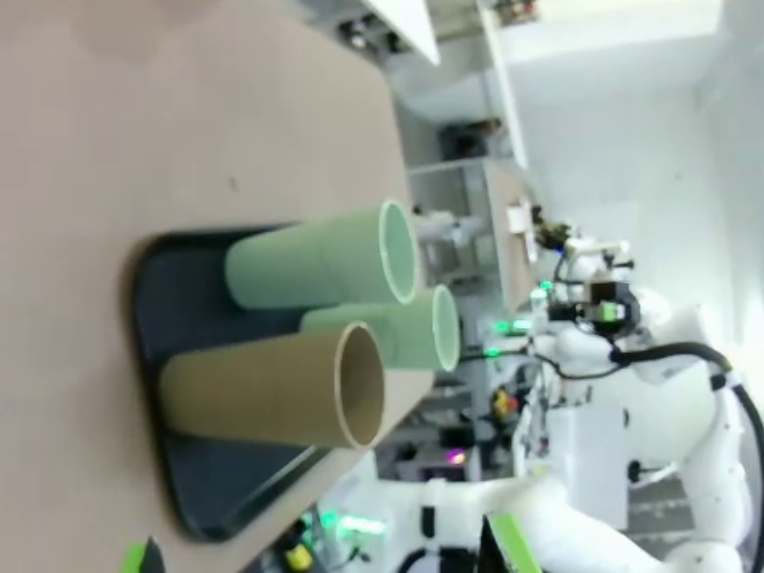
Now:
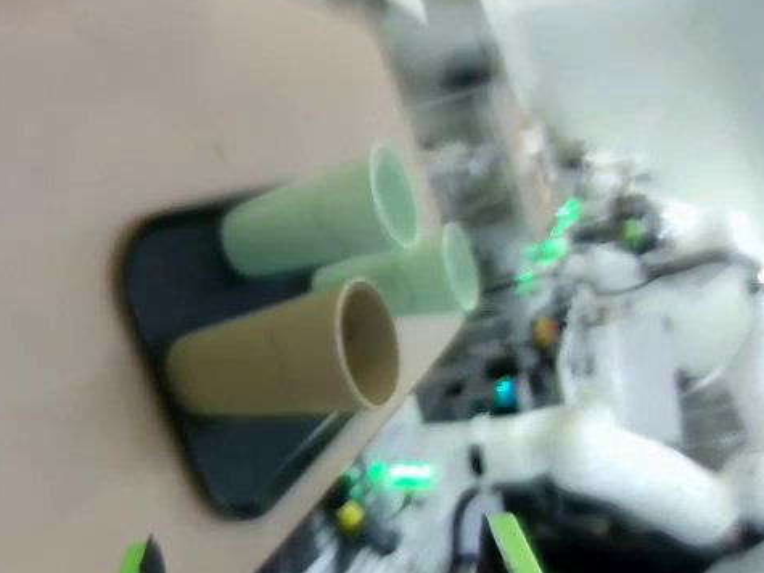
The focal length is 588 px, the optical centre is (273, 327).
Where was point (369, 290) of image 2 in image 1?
[366, 335]
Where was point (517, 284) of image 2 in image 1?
[483, 357]
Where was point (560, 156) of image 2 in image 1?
[543, 237]
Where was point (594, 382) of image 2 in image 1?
[547, 462]
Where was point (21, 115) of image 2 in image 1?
[60, 113]
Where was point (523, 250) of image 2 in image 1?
[493, 325]
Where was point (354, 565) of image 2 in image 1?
out of view
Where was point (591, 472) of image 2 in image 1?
[540, 545]
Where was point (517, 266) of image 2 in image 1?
[486, 340]
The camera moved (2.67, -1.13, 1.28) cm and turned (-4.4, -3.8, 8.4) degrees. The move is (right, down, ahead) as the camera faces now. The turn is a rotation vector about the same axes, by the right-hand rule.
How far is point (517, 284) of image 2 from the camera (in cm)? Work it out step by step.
Match in image 1: (483, 357)
Lens distortion: too large to triangulate
Depth by eye ≈ 210.6 cm
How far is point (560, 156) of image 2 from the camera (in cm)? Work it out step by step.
Match in image 1: (543, 237)
Lens distortion: too large to triangulate
Depth by eye ≈ 217.1 cm
